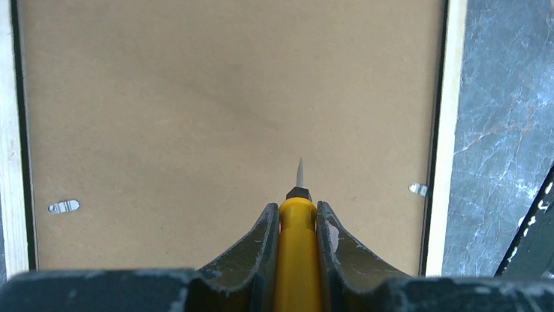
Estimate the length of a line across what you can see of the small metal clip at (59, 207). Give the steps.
Real size: about 2.4 cm
Edge pixels: (47, 210), (79, 203)
Size in the image = sqrt((79 - 47)^2 + (210 - 203)^2) = 33 px
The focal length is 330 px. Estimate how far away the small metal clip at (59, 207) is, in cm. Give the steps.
Depth = focal length * real size / size in the image = 330 * 2.4 / 33 = 24.0 cm
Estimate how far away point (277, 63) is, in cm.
24.6
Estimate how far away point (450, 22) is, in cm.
26.2
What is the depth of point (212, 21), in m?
0.237
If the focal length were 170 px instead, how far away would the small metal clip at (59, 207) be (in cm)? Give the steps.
Depth = focal length * real size / size in the image = 170 * 2.4 / 33 = 12.4 cm
